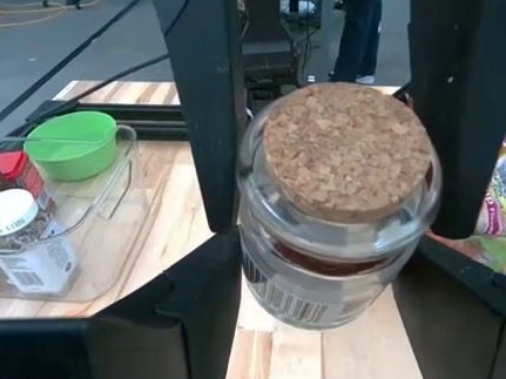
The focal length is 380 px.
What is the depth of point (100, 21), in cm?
345.1
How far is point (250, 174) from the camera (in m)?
0.070
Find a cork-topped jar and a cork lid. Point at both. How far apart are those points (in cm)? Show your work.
Cork-topped jar: pixel (338, 166), depth ~ 6.4 cm
Cork lid: pixel (346, 139), depth ~ 6.8 cm
Gap across the image ~ 0.5 cm
Depth gap = 6.8 - 6.4 = 0.4 cm
Straight-line distance = sqrt(gap across the image**2 + depth gap**2) = sqrt(0.5**2 + 0.4**2) = 0.6 cm
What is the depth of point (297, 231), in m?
0.066
